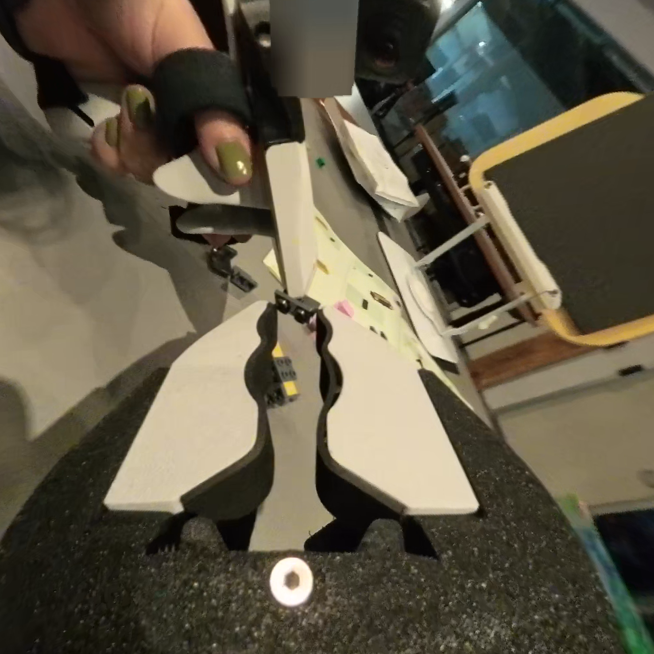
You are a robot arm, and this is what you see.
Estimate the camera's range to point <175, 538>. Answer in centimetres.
~5.9 cm
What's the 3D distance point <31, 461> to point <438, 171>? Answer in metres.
~2.453 m
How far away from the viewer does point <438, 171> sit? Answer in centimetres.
~223.3 cm
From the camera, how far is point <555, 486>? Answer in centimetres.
~335.0 cm
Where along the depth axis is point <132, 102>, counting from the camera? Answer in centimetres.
~13.7 cm
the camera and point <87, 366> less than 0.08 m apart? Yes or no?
no
